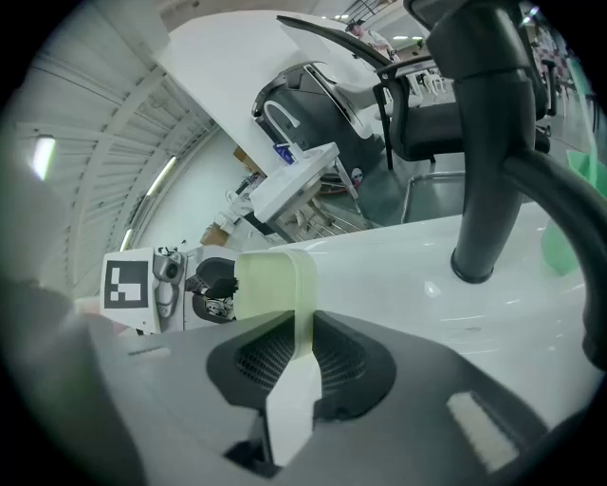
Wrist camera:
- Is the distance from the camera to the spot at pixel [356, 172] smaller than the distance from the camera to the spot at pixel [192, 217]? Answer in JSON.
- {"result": true}
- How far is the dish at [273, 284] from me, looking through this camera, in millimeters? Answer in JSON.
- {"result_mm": 125}
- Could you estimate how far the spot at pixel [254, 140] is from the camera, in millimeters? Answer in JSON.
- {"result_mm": 1128}
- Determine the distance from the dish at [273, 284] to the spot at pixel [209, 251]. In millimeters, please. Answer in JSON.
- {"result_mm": 109}
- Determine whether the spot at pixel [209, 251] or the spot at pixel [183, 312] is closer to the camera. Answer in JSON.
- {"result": "spot at pixel [183, 312]"}
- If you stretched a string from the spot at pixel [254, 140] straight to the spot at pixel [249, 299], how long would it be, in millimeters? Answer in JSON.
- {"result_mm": 1446}
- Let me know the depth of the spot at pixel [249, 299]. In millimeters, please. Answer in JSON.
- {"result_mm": 141}
